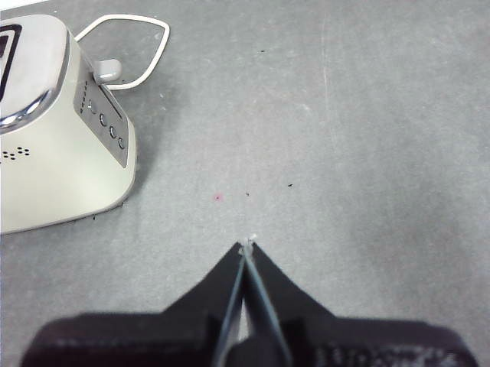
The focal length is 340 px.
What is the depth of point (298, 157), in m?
0.435
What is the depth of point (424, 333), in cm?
5.7
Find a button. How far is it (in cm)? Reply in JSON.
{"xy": [93, 107], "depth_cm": 34.9}
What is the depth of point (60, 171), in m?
0.339
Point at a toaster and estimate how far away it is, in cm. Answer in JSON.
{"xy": [69, 141], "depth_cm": 32.2}
